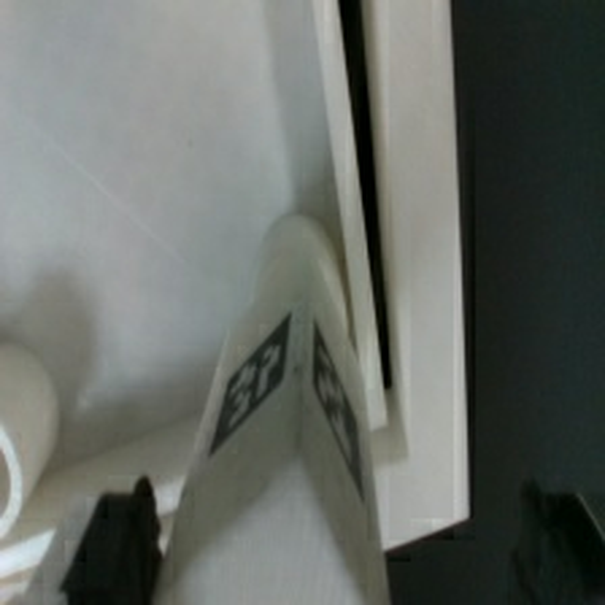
Query: For pixel (392, 465) and pixel (384, 125), whose distance to the camera is larger?
Result: pixel (392, 465)
Query: For pixel (565, 455) and pixel (360, 441), whose distance to the camera is larger?
Result: pixel (565, 455)
Query: For pixel (357, 560) and pixel (168, 501), whose distance to the camera is larger?
Result: pixel (168, 501)
Query: If I'm looking through this camera, how far away is pixel (476, 290)? No need to be exact.
Result: 17cm
Query: how far between pixel (384, 125) and pixel (392, 465)
No need to be exact.
Result: 7cm
Query: Pixel (360, 441) and pixel (168, 501): distance? No need to be exact.
Result: 9cm
